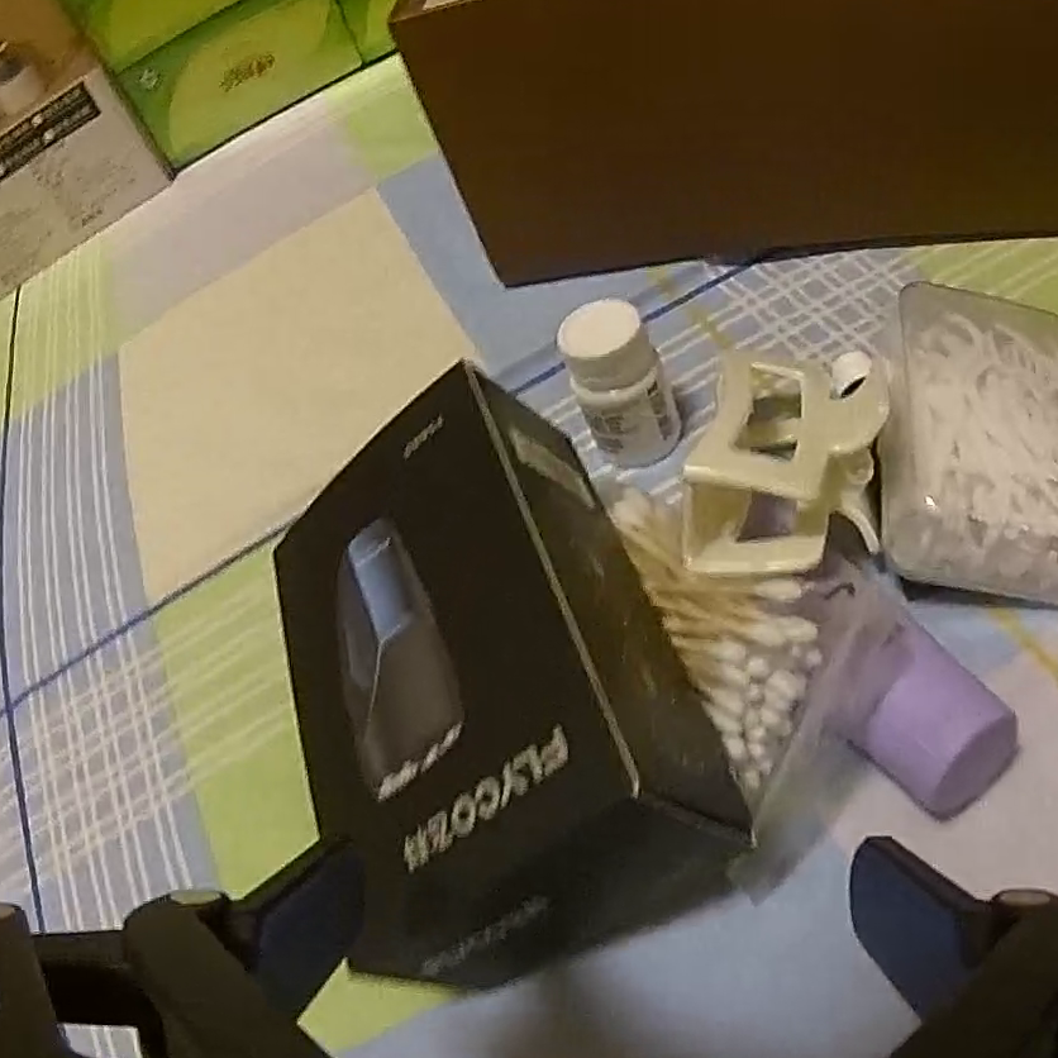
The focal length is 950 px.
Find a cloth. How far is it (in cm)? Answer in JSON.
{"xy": [56, 692], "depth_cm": 29.9}
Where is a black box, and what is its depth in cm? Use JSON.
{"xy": [505, 733], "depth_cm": 17.3}
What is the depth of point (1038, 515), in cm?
20.9
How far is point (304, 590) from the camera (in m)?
0.226
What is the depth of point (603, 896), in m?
0.179
